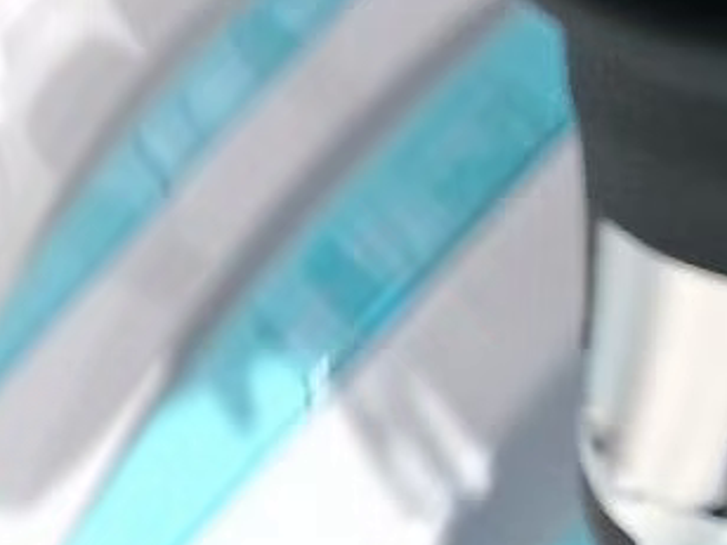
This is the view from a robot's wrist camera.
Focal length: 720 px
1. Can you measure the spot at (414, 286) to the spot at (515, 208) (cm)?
Just about 4.5 cm.
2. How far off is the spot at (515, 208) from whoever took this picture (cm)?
It's about 24.8 cm away.
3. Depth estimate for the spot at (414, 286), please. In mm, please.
258 mm, roughly.
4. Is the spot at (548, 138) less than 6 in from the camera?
No.
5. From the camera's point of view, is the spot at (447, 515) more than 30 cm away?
No.
